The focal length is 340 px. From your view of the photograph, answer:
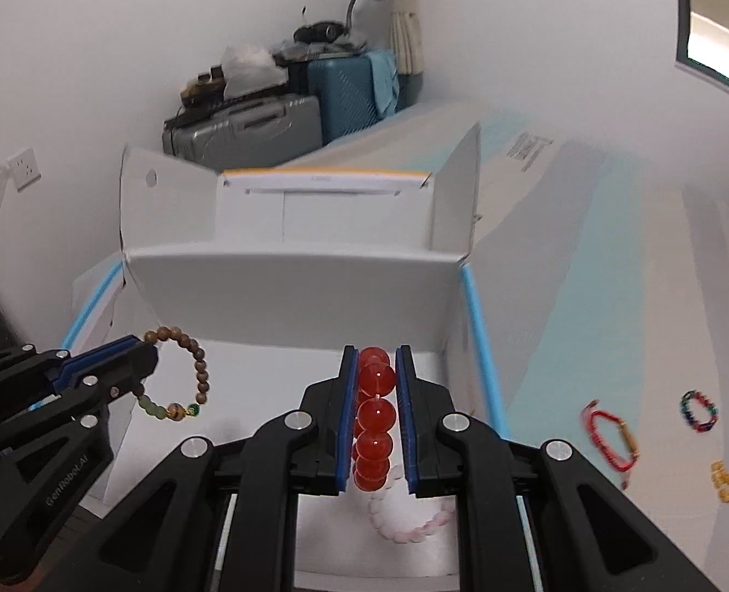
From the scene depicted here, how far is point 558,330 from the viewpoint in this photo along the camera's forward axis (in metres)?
0.35

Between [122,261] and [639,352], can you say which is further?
[639,352]

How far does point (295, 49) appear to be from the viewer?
83.3 cm

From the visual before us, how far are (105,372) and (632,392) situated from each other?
1.455ft

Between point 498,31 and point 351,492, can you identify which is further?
point 498,31

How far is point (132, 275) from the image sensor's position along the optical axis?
11.44 inches

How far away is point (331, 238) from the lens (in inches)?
19.28

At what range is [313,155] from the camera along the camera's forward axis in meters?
0.79

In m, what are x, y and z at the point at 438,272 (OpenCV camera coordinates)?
(0.060, -0.019, 0.269)

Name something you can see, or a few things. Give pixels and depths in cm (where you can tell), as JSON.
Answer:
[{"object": "multicolour bead bracelet", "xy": [698, 409]}, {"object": "pale pink bracelet", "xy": [409, 524]}, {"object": "red cord bracelet", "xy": [611, 436]}, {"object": "red bead bracelet", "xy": [374, 415]}, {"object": "box", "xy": [290, 290], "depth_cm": 29.5}]

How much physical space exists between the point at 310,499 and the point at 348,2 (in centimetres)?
153.0

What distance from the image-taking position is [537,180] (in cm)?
69.9

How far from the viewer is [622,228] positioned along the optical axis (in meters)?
0.54

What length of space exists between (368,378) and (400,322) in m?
0.19

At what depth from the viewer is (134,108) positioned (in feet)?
2.20

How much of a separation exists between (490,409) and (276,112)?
35.63 inches

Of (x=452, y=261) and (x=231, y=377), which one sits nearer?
(x=452, y=261)

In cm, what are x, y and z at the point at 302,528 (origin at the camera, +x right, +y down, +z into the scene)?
(-5.0, 18.2, 21.3)
